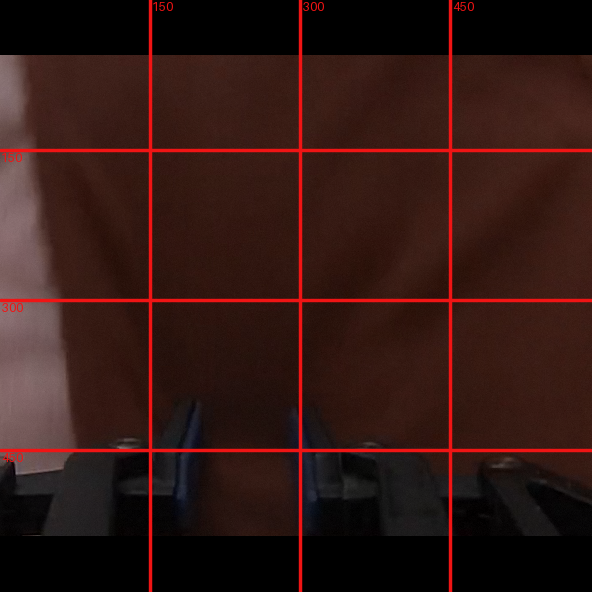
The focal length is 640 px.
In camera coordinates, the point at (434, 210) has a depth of 18 cm.
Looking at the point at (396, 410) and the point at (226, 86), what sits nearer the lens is the point at (396, 410).
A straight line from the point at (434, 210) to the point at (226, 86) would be 8 cm long.
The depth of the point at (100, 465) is 9 cm.
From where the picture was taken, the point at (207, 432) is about 15 cm away.
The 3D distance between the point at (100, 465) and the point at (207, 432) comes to 5 cm.
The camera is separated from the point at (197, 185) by 18 cm.
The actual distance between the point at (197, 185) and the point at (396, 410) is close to 8 cm.
